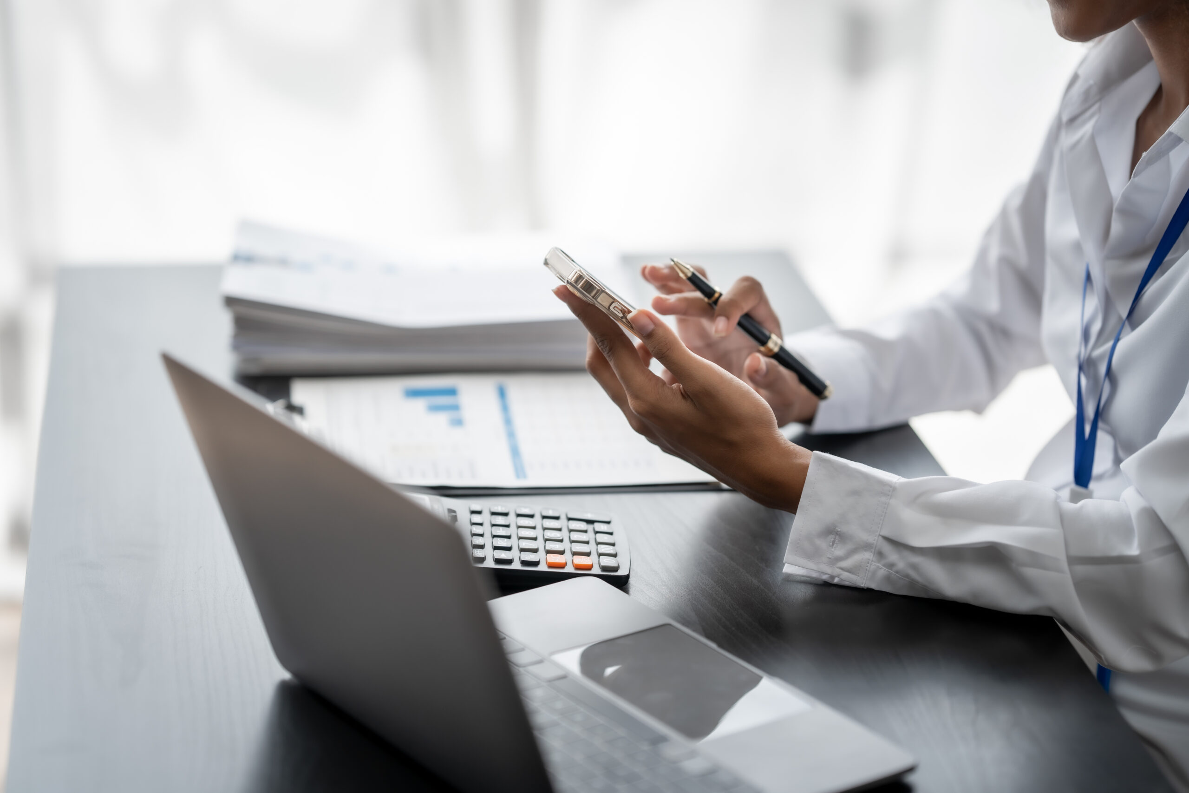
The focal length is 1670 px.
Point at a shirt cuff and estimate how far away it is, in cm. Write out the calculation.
Pixel: (839, 521)
Endpoints: (818, 578), (858, 462)
Apparent size = √((858 − 818)² + (578 − 462)²) = 123 px
True size ≈ 6.7 cm
Depth = focal length × true size ÷ apparent size = 1670 × 6.7 ÷ 123 = 91.0 cm
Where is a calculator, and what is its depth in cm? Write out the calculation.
Pixel: (541, 541)
Endpoints: (448, 517), (629, 558)
Apparent size = √((629 − 448)² + (558 − 517)²) = 186 px
True size ≈ 10.2 cm
Depth = focal length × true size ÷ apparent size = 1670 × 10.2 ÷ 186 = 91.6 cm
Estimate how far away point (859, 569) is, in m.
0.919
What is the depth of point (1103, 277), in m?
1.093
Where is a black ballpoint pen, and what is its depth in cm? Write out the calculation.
Pixel: (761, 337)
Endpoints: (669, 259), (829, 396)
Apparent size = √((829 − 669)² + (396 − 259)²) = 211 px
True size ≈ 13.7 cm
Depth = focal length × true size ÷ apparent size = 1670 × 13.7 ÷ 211 = 108.4 cm
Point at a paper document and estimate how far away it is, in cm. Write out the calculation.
Pixel: (486, 429)
Endpoints: (290, 397), (711, 479)
Apparent size = √((711 − 290)² + (479 − 397)²) = 429 px
True size ≈ 27.9 cm
Depth = focal length × true size ÷ apparent size = 1670 × 27.9 ÷ 429 = 108.6 cm
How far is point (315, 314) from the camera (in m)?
1.136
